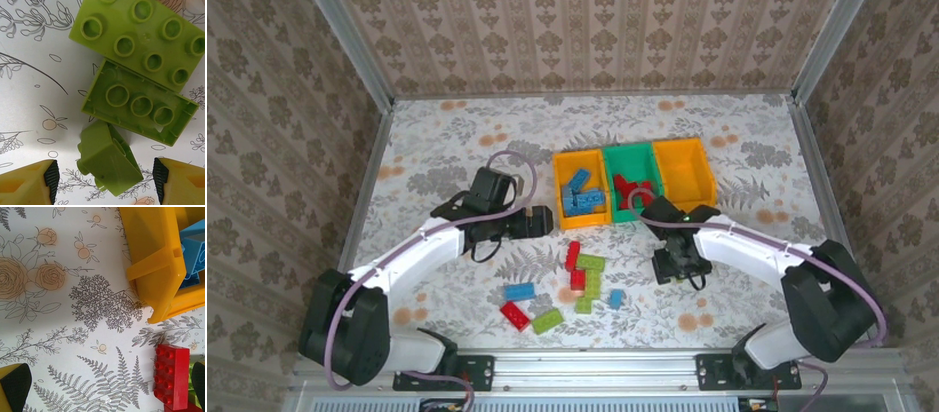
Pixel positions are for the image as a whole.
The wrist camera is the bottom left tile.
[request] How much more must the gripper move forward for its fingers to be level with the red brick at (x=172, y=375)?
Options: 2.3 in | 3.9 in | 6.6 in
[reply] 2.3 in
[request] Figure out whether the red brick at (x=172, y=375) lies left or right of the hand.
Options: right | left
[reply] right
